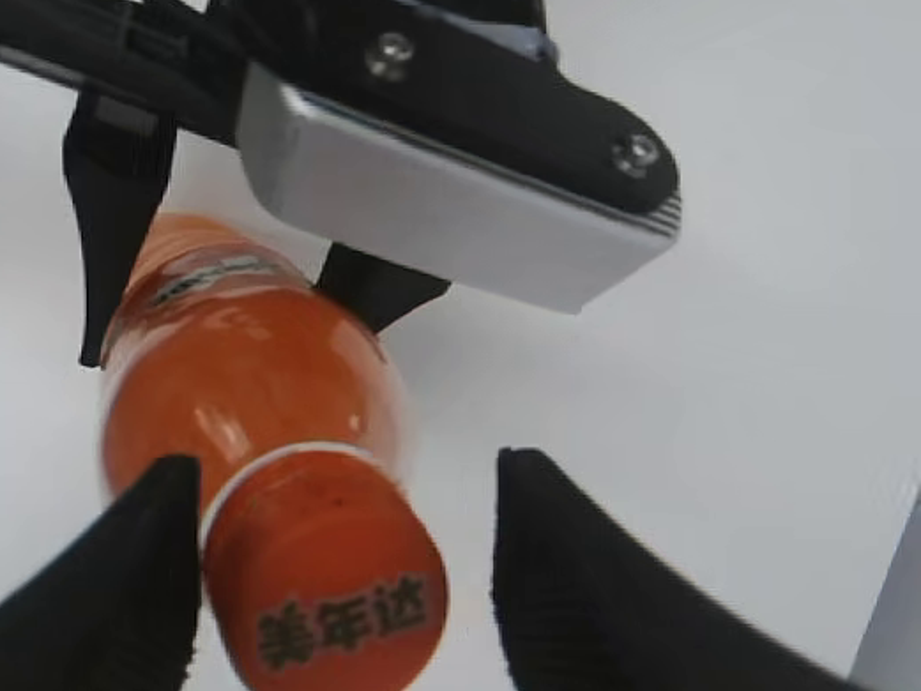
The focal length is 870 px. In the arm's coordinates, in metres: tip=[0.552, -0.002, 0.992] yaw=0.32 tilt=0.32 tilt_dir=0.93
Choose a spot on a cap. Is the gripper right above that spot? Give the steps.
Cap: at (326, 575)
Going straight down, the gripper lands at: (350, 522)
Error right in the image ≈ -0.007 m
Error up in the image ≈ 0.001 m
Image right, in the arm's axes = (cos(yaw), sin(yaw)) = (cos(0.32), sin(0.32)) = (0.949, 0.315)
Image up, in the arm's axes = (-sin(yaw), cos(yaw)) = (-0.315, 0.949)
Move = error right × image right + error up × image up = -0.007 × (0.949, 0.315) + 0.001 × (-0.315, 0.949) = (-0.007, -0.001) m
New position = tip + move = (0.552, -0.002) + (-0.007, -0.001) = (0.545, -0.003) m
Distance to move = √((-0.007)² + (-0.001)²) = 0.007 m
Lined up (within 0.02 m)? 0.007 < 0.02, so yes
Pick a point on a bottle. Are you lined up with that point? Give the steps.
Bottle: at (235, 368)
Going straight down, the gripper lands at: (350, 522)
Error right in the image ≈ -0.010 m
Error up in the image ≈ 0.013 m
Image right, in the arm's axes = (cos(yaw), sin(yaw)) = (cos(0.32), sin(0.32)) = (0.949, 0.315)
Image up, in the arm's axes = (-sin(yaw), cos(yaw)) = (-0.315, 0.949)
Move = error right × image right + error up × image up = -0.010 × (0.949, 0.315) + 0.013 × (-0.315, 0.949) = (-0.014, 0.009) m
New position = tip + move = (0.552, -0.002) + (-0.014, 0.009) = (0.538, 0.007) m
Distance to move = √((-0.014)² + 0.009²) = 0.017 m
Lined up (within 0.02 m)? 0.017 < 0.02, so yes
